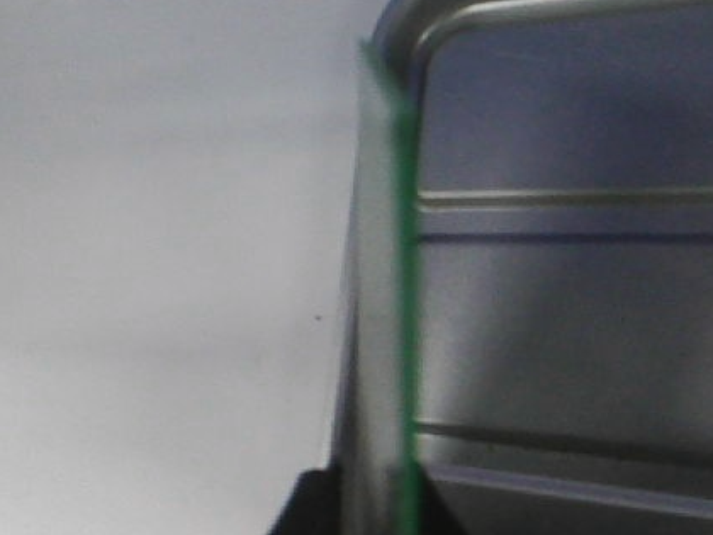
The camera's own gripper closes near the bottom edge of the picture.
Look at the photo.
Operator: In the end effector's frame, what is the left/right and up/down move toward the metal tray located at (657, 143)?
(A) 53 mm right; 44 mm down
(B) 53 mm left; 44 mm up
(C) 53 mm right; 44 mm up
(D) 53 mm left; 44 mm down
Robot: C
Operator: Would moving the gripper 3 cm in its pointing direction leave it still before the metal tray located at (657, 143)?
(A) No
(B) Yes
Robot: B
